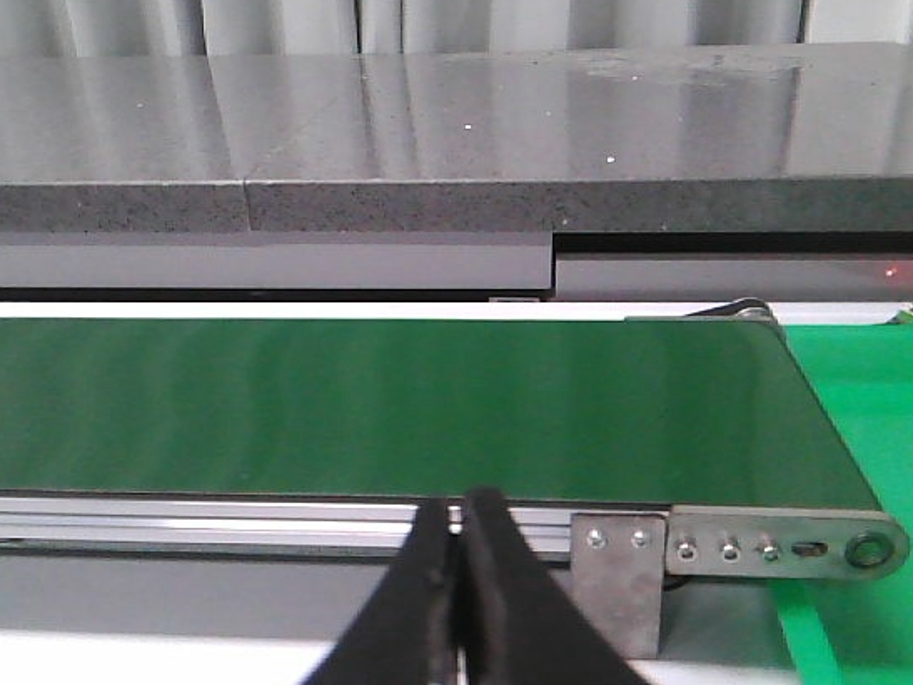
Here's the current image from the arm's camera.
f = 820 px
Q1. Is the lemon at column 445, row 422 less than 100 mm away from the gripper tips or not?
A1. The camera can't see the lemon from here.

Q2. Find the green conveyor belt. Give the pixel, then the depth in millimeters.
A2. column 358, row 400, 364 mm

